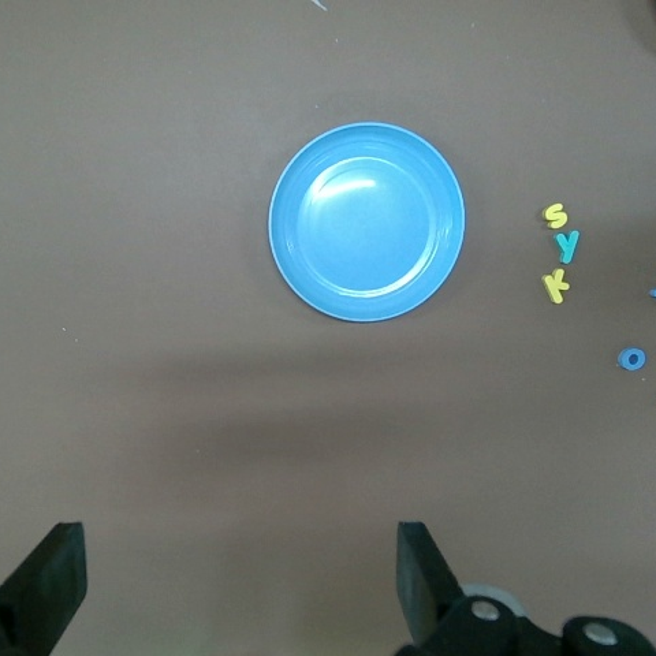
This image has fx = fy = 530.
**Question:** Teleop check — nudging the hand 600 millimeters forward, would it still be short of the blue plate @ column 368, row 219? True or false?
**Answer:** False

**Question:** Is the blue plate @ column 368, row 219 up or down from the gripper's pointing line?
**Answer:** In the tool frame, pointing straight at the blue plate @ column 368, row 219 requires the gripper to move up.

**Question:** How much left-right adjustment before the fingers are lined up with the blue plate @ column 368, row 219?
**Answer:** 10.5 centimeters to the right to line up with the blue plate @ column 368, row 219.

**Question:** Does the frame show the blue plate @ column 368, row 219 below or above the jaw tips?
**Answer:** In the frame, the blue plate @ column 368, row 219 is above the jaw tips.

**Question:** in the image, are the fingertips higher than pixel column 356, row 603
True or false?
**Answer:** True.

